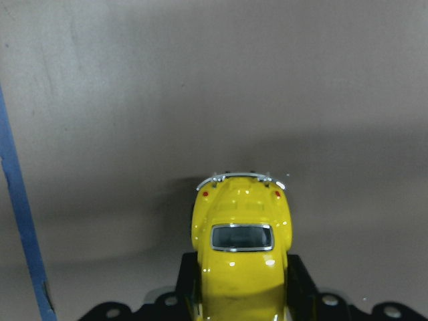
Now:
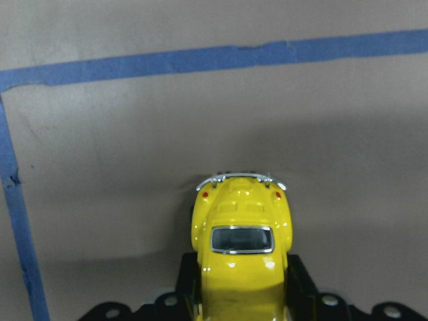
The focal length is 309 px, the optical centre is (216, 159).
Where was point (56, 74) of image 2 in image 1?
out of view
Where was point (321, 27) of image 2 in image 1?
out of view
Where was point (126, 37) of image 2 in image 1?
out of view
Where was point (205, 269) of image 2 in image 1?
moved
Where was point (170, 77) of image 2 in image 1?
out of view
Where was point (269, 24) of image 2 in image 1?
out of view
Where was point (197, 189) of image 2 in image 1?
moved
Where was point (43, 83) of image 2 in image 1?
out of view
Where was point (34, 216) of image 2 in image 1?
[10, 100]
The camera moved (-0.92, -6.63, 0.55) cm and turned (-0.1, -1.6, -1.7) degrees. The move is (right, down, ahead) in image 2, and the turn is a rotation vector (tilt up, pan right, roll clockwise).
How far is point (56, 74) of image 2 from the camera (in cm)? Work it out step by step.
In image 1: out of view, so can't triangulate
Estimated depth ≈ 15.0 cm
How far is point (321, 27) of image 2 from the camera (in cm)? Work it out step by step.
In image 1: out of view, so can't triangulate
Estimated depth ≈ 13.7 cm
